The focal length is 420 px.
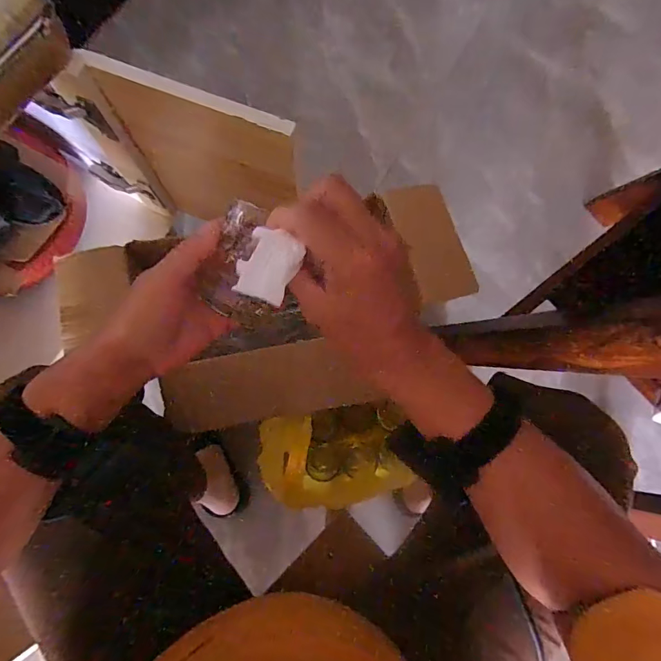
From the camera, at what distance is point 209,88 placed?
102.3 cm

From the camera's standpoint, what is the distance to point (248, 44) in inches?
40.66

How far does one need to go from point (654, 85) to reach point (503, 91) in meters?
0.35

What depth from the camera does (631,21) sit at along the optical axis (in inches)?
40.43

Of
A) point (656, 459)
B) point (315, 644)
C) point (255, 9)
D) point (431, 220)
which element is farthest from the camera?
point (255, 9)

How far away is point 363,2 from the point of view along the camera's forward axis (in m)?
1.08

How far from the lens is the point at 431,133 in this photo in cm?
98.8

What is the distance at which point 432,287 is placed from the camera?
0.60m

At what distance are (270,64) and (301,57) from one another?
0.08 m

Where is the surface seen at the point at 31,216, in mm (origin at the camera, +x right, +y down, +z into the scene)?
(-440, -168, 613)

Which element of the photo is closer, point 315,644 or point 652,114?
point 315,644

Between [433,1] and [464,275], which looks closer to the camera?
[464,275]

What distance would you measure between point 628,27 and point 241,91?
3.159ft

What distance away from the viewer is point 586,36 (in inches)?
41.61

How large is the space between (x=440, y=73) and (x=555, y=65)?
0.28 m

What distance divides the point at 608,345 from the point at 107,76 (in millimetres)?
604

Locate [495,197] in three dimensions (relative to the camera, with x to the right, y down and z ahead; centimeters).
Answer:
(37.6, -30.4, 95.3)

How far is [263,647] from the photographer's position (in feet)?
1.14

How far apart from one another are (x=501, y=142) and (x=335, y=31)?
50.2 centimetres

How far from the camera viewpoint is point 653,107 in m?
1.01

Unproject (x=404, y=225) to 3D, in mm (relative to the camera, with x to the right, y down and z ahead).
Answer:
(104, -148, 591)

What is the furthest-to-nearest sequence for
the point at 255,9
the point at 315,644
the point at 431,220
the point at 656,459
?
the point at 255,9, the point at 656,459, the point at 431,220, the point at 315,644

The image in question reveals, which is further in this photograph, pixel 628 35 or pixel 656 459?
pixel 628 35
